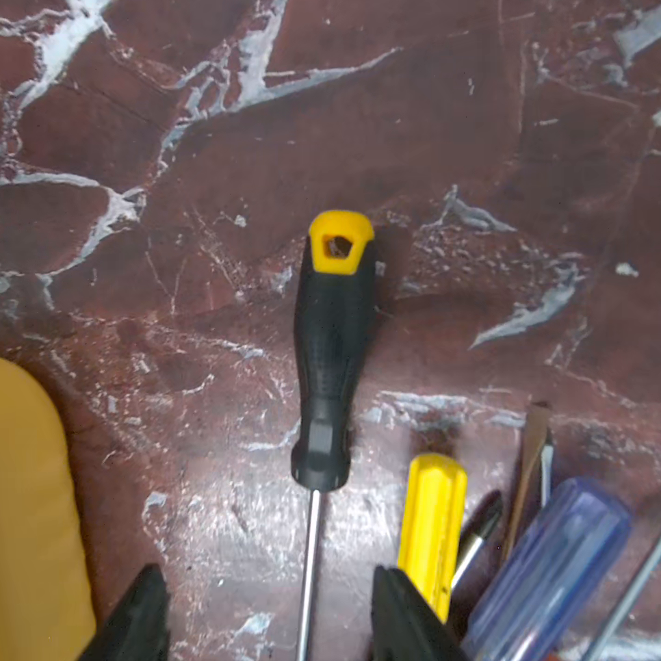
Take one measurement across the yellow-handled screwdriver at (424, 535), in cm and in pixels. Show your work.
True span ≈ 1.8 cm
Edge pixels: (401, 532), (459, 541)
Apparent span = √((459 − 401)² + (541 − 532)²) = 59 px
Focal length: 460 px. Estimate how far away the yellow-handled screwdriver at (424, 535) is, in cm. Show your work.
Distance = focal length × true span ÷ apparent span = 460 × 1.8 ÷ 59 = 14.0 cm
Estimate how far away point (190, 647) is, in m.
0.204
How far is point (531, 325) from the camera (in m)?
0.149
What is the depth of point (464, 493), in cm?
14.7
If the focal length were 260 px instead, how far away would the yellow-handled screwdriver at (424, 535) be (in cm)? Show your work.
Distance = focal length × true span ÷ apparent span = 260 × 1.8 ÷ 59 = 7.9 cm
